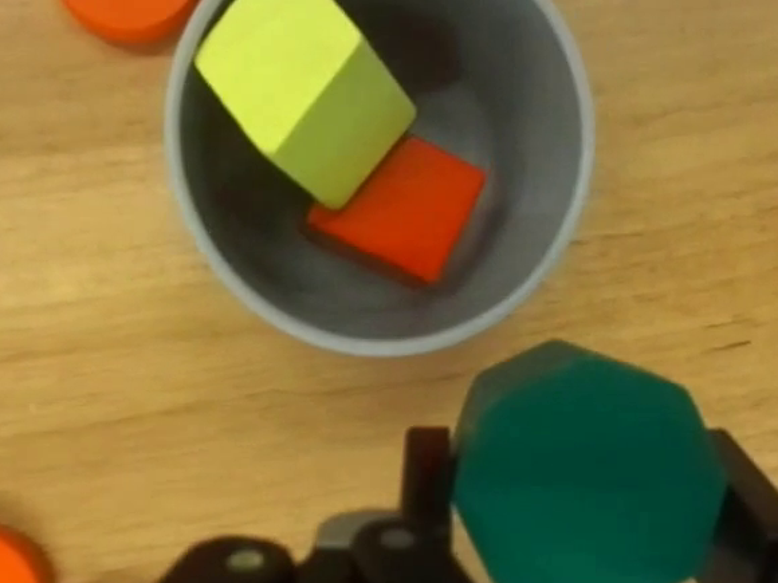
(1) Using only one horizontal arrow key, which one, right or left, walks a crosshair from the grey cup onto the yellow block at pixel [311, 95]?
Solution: Left.
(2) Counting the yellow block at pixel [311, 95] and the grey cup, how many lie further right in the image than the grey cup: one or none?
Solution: None.
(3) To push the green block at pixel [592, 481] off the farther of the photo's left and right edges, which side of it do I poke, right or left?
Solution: Right.
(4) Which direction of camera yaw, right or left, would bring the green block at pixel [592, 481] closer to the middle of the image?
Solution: Right.
